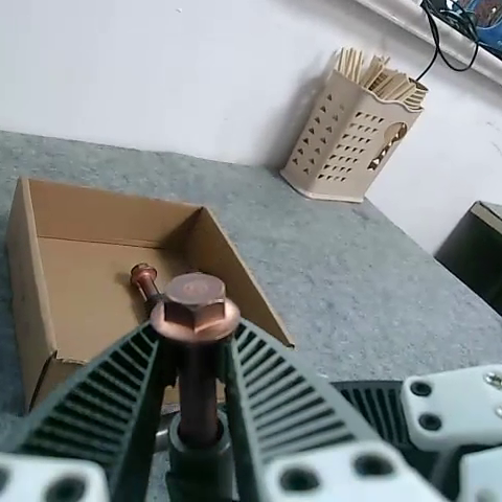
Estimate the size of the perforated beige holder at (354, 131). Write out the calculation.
Actual span ≈ 15.5 cm
Edges: (322, 199), (374, 95)
Apparent span = √((374 - 322)² + (199 - 95)²) = 116 px
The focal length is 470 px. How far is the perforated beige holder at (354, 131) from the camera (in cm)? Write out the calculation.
Distance = focal length × actual span / apparent span = 470 × 15.5 / 116 = 62.8 cm
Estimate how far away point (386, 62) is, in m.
0.679
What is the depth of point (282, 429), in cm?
8.6
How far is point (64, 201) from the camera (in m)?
0.343
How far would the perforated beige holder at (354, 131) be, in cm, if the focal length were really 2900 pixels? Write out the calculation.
Distance = focal length × actual span / apparent span = 2900 × 15.5 / 116 = 387.5 cm
